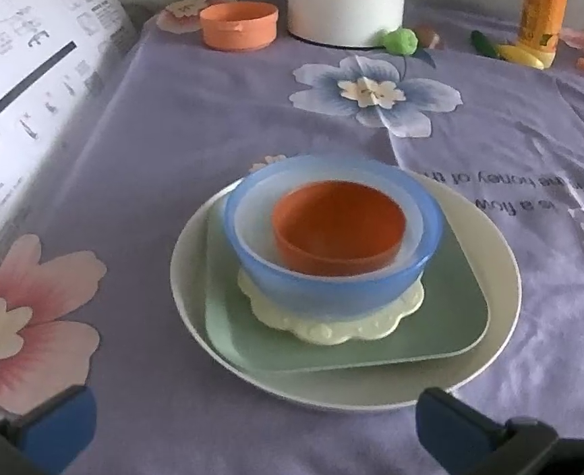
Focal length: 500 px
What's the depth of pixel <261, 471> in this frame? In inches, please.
7.6
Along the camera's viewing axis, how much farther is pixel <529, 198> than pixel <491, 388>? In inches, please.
4.8
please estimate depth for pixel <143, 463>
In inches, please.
7.7
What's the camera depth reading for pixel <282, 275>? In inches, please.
8.2
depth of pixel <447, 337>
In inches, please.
9.1
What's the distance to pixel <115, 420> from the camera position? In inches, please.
8.4
